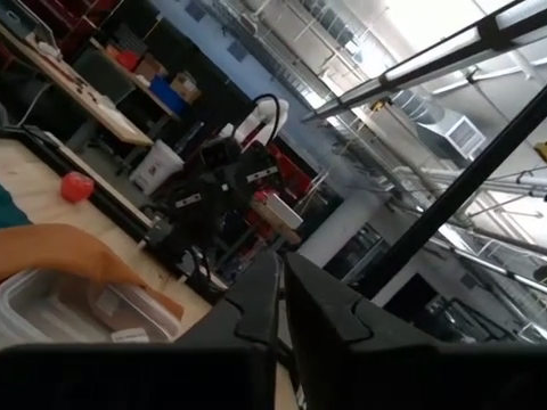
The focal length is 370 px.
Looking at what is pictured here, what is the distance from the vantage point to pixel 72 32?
3.644 metres

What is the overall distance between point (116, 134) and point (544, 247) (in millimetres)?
4222

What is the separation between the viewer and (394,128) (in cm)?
423.4

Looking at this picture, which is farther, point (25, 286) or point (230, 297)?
point (25, 286)

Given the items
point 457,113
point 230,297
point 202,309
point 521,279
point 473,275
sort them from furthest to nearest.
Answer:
point 473,275 → point 521,279 → point 457,113 → point 202,309 → point 230,297

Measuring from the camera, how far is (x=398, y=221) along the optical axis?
198.74 inches

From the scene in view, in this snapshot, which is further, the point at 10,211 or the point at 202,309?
the point at 202,309

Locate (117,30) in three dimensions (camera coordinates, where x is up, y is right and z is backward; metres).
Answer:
(2.126, -1.893, -4.351)

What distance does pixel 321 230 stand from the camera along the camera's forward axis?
5007 mm

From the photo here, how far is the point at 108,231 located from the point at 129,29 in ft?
15.114

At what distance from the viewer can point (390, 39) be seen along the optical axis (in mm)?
3376

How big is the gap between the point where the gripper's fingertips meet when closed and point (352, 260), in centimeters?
501.5

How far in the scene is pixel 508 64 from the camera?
2.727 meters

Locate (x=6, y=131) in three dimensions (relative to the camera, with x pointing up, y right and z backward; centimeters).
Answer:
(13.3, -48.2, -62.9)

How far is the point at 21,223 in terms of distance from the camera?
1.501 feet

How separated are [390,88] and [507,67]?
2.737 feet

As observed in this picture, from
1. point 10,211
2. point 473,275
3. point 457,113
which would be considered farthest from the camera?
point 473,275

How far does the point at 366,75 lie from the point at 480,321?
3.396m

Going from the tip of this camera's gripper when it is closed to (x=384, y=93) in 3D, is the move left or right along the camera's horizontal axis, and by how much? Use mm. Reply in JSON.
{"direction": "right", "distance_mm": 877}

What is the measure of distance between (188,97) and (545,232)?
4.078 metres

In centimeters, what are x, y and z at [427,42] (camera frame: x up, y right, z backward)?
(131.7, 124.6, -308.3)

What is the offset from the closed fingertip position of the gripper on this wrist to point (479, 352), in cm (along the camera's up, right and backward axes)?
(0.6, 1.7, 7.4)

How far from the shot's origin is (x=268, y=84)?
4.764 meters

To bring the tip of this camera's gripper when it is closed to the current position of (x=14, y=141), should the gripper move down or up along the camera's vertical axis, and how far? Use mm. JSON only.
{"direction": "up", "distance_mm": 139}

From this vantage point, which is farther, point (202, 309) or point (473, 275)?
point (473, 275)

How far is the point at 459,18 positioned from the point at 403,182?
2.411 meters

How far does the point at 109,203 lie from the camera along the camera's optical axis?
744mm
